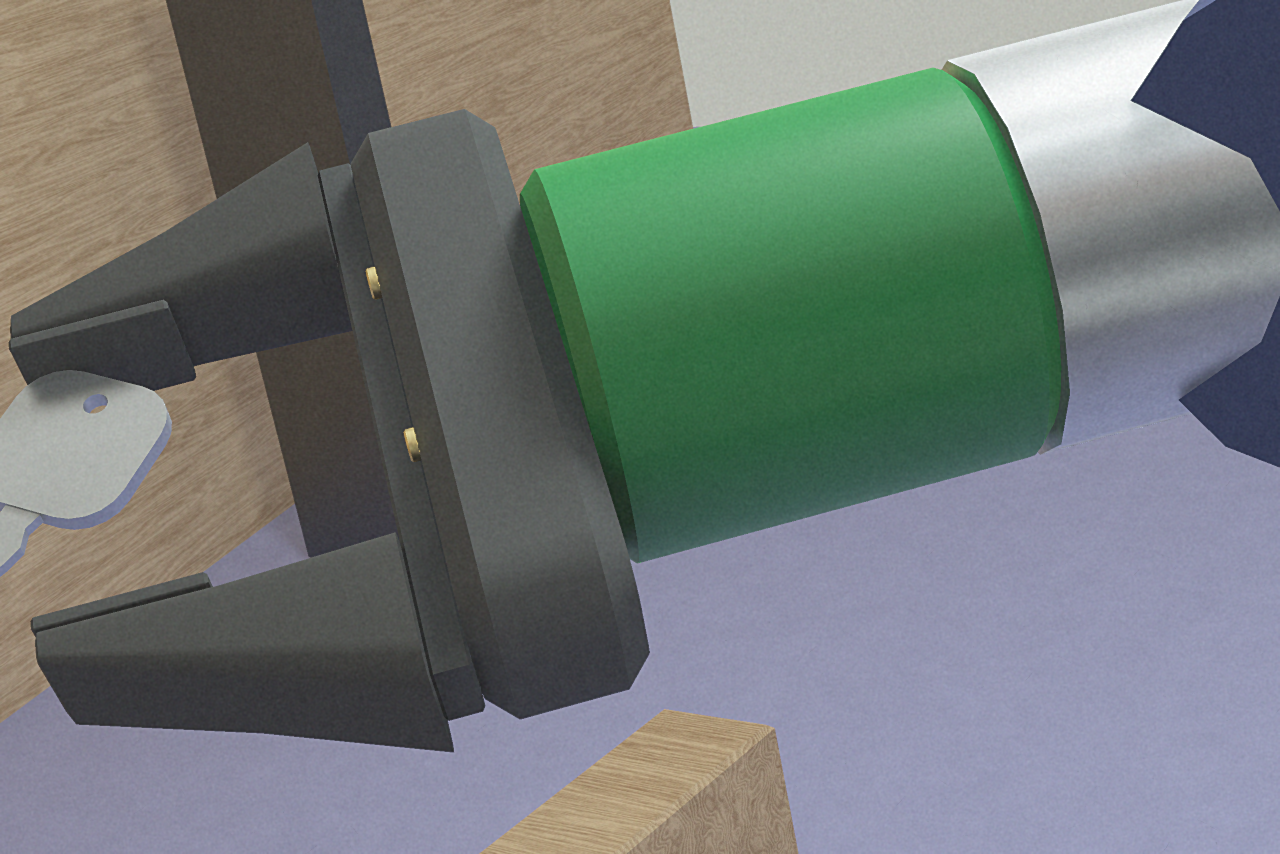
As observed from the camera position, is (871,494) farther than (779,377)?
Yes

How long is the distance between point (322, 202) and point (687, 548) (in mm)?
84

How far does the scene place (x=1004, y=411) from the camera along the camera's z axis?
0.315 metres

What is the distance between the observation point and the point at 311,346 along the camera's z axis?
3091 millimetres

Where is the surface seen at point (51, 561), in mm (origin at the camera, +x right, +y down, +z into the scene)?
(-824, 188, 2993)

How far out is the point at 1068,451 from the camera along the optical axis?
3.089 meters

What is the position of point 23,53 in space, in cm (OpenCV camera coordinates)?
(-86.2, -52.2, 298.8)

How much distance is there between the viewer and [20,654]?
2.928 m

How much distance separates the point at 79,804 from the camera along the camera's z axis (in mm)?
2594

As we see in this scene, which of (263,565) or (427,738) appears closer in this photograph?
(427,738)

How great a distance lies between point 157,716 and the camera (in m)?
0.305

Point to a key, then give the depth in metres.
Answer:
[74, 454], 0.330 metres

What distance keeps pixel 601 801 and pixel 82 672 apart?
1121 millimetres

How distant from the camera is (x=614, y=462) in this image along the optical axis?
1.002 ft

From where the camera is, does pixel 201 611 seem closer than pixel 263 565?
Yes

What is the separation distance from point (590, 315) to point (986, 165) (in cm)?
6.1

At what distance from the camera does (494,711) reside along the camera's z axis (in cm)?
262.0

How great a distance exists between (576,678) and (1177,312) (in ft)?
0.335
